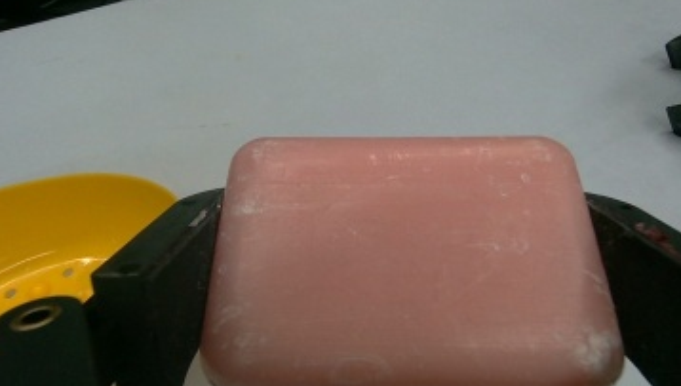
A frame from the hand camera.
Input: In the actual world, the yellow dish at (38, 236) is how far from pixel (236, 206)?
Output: 139 millimeters
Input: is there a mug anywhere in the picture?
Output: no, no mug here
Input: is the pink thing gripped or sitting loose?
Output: it's gripped between the two dark jaws.
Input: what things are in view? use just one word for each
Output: block, dish, gripper, table
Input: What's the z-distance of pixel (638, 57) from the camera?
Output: 315 millimeters
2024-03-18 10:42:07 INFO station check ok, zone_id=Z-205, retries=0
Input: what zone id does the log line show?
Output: it's Z-205
